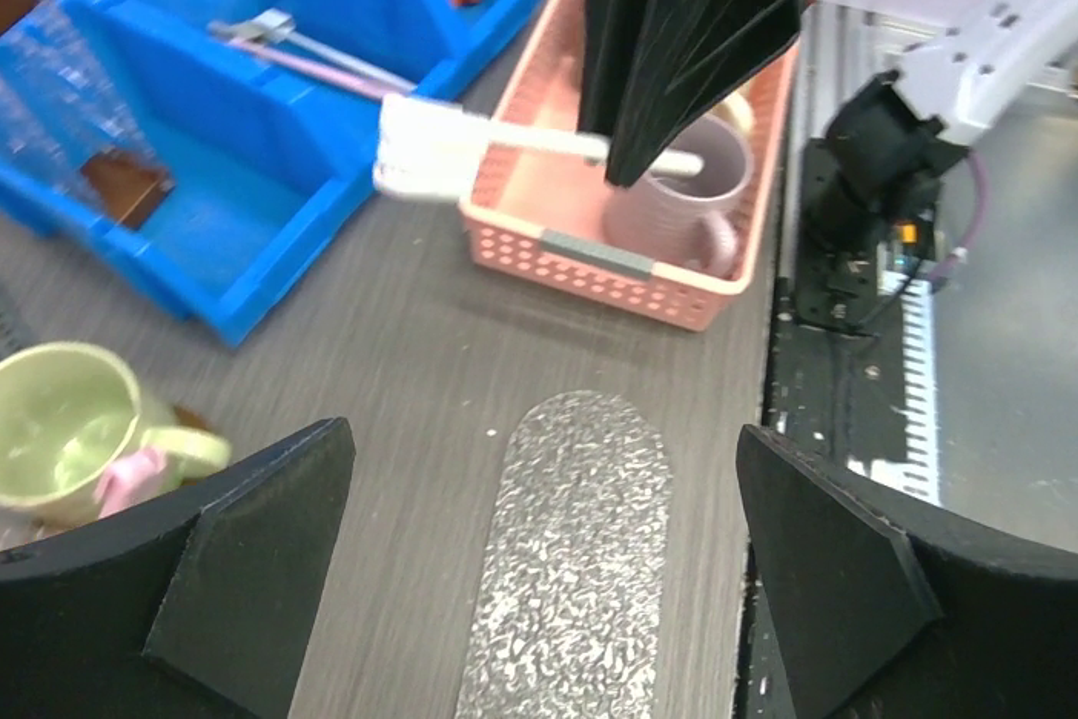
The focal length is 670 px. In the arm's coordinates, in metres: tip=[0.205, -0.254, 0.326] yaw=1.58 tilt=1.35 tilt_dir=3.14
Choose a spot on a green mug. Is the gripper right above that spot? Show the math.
Green mug: at (57, 412)
Going straight down, the gripper lands at: (520, 605)
Gap right in the image ≈ -0.275 m
Gap up in the image ≈ 0.095 m
Image right, in the arm's axes = (cos(yaw), sin(yaw)) = (cos(1.58), sin(1.58)) = (-0.009, 1.000)
Image up, in the arm's axes = (-sin(yaw), cos(yaw)) = (-1.000, -0.009)
Move = gap right * image right + gap up * image up = -0.275 * (-0.009, 1.000) + 0.095 * (-1.000, -0.009) = (-0.093, -0.276) m
Target = tip + move = (0.205, -0.254) + (-0.093, -0.276) = (0.112, -0.530) m
Distance to move = sqrt((-0.093)^2 + (-0.276)^2) = 0.291 m
Lined up (within 0.02 m)? 0.291 >= 0.02, so no
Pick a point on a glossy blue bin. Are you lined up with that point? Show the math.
Glossy blue bin: at (261, 135)
Going straight down, the gripper lands at: (520, 605)
Gap right in the image ≈ -0.202 m
Gap up in the image ≈ 0.322 m
Image right, in the arm's axes = (cos(yaw), sin(yaw)) = (cos(1.58), sin(1.58)) = (-0.009, 1.000)
Image up, in the arm's axes = (-sin(yaw), cos(yaw)) = (-1.000, -0.009)
Move = gap right * image right + gap up * image up = -0.202 * (-0.009, 1.000) + 0.322 * (-1.000, -0.009) = (-0.320, -0.205) m
Target = tip + move = (0.205, -0.254) + (-0.320, -0.205) = (-0.115, -0.459) m
Distance to move = sqrt((-0.320)^2 + (-0.205)^2) = 0.380 m
Lined up (within 0.02 m)? 0.380 >= 0.02, so no
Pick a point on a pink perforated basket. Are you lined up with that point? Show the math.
Pink perforated basket: at (532, 192)
Going straight down, the gripper lands at: (520, 605)
Gap right in the image ≈ 0.003 m
Gap up in the image ≈ 0.329 m
Image right, in the arm's axes = (cos(yaw), sin(yaw)) = (cos(1.58), sin(1.58)) = (-0.009, 1.000)
Image up, in the arm's axes = (-sin(yaw), cos(yaw)) = (-1.000, -0.009)
Move = gap right * image right + gap up * image up = 0.003 * (-0.009, 1.000) + 0.329 * (-1.000, -0.009) = (-0.329, 0.000) m
Target = tip + move = (0.205, -0.254) + (-0.329, 0.000) = (-0.124, -0.254) m
Distance to move = sqrt((-0.329)^2 + 0.000^2) = 0.329 m
Lined up (within 0.02 m)? 0.329 >= 0.02, so no
